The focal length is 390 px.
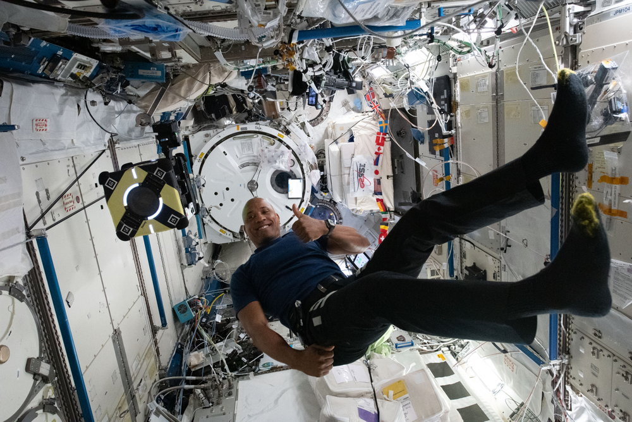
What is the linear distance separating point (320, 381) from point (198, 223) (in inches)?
129

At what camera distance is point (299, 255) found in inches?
115

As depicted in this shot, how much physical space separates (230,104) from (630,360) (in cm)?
530

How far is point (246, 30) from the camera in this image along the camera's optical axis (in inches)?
79.0

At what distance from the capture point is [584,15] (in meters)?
2.40

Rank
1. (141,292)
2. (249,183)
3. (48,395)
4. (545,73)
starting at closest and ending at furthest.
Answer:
(48,395) < (545,73) < (141,292) < (249,183)

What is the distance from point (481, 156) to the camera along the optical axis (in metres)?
3.78

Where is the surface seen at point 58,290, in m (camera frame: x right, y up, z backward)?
(-1.53, -0.47, -2.30)

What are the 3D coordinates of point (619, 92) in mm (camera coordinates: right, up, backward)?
(1699, 666, -2174)

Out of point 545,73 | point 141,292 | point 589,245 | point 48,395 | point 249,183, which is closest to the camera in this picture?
point 589,245

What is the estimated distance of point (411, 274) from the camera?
90.1 inches

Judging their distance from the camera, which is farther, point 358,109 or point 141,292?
point 358,109

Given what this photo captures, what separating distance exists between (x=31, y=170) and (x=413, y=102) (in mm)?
3961

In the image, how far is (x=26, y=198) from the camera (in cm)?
217

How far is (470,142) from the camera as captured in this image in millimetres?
3961

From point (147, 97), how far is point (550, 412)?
4.29 metres

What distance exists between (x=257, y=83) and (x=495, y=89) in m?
2.56

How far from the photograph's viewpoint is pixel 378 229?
7250 mm

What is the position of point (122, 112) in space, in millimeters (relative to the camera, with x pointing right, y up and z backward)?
(-1700, 860, -3402)

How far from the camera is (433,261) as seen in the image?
17.3 ft

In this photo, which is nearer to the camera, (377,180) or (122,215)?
(122,215)

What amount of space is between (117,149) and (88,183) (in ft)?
2.24
